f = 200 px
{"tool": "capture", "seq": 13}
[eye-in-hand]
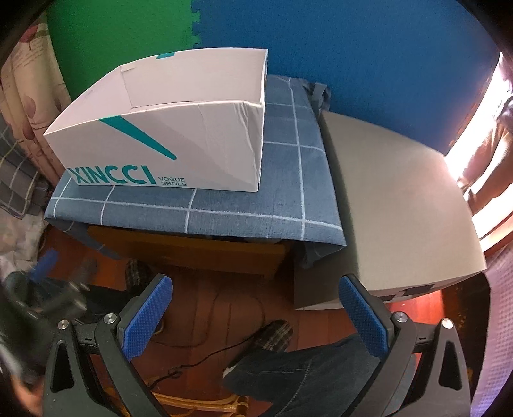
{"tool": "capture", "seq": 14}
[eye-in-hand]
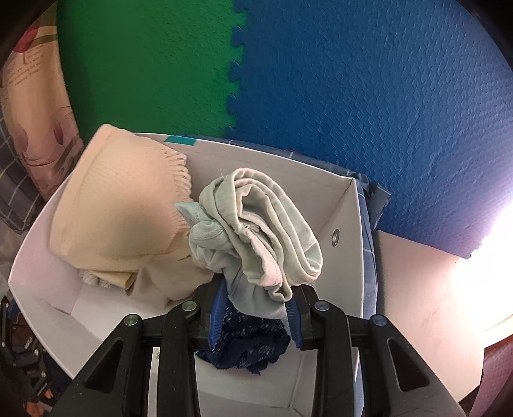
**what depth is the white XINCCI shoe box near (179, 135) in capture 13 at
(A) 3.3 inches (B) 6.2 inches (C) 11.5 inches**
B

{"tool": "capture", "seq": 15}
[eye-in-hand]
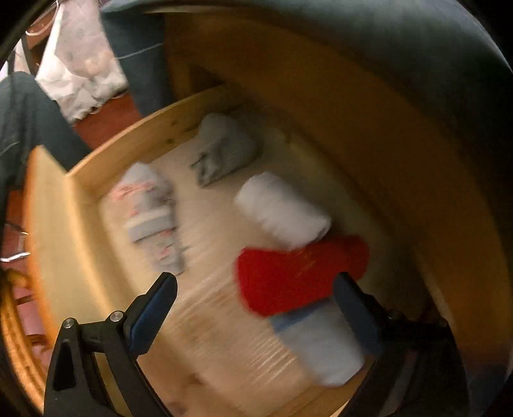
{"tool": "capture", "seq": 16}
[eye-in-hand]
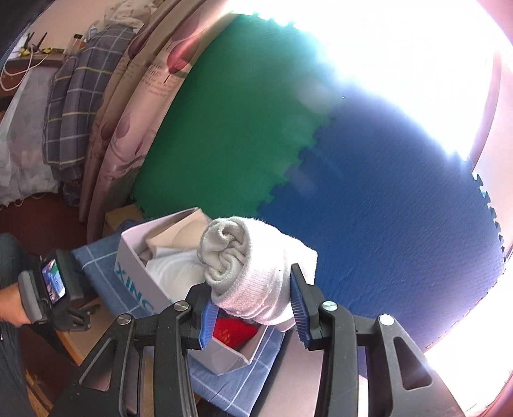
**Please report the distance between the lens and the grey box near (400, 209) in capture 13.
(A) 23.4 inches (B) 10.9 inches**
B

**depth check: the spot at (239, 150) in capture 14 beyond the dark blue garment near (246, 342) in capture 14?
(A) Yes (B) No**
A

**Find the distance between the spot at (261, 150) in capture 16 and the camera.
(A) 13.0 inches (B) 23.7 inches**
B

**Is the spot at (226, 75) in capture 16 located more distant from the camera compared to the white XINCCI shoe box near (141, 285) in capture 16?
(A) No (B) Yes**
B

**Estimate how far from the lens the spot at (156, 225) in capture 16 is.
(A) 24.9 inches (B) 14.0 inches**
B

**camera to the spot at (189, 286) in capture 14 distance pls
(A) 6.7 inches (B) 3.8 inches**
A

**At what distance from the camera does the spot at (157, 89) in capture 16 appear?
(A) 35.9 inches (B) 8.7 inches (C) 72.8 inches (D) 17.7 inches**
D

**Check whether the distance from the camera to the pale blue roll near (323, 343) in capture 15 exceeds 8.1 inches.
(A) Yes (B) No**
B

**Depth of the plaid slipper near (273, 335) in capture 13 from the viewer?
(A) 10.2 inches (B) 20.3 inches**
B

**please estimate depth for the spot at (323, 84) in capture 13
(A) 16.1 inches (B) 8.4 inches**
A

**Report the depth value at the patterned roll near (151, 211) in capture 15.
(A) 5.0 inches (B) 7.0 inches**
B

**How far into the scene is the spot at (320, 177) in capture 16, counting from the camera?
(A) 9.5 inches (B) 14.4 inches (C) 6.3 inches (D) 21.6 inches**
D

